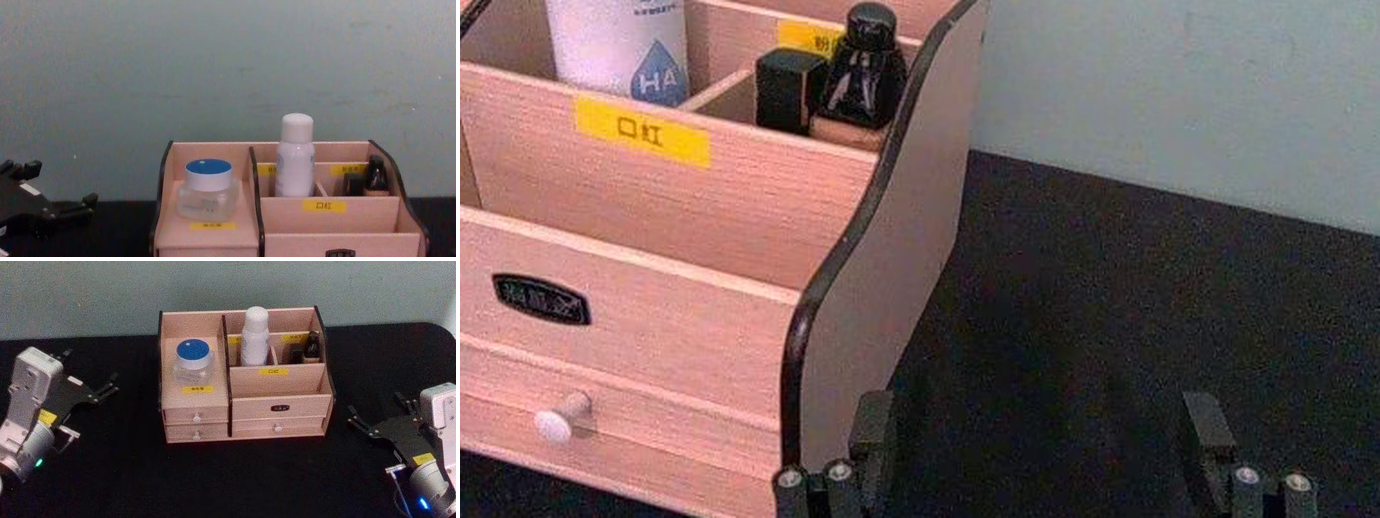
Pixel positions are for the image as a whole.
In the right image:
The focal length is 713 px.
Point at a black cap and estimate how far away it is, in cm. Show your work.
Location: (788, 89)
Edge pixels: (755, 82), (820, 96)
Apparent size = sqrt((820 - 755)^2 + (96 - 82)^2) = 66 px
True size ≈ 2.2 cm
Distance from the camera = focal length * true size / apparent size = 713 * 2.2 / 66 = 23.8 cm
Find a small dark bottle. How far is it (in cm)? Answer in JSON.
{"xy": [861, 78], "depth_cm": 24.1}
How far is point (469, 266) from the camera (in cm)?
20.4
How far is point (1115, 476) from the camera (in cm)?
26.5
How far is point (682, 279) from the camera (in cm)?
19.0
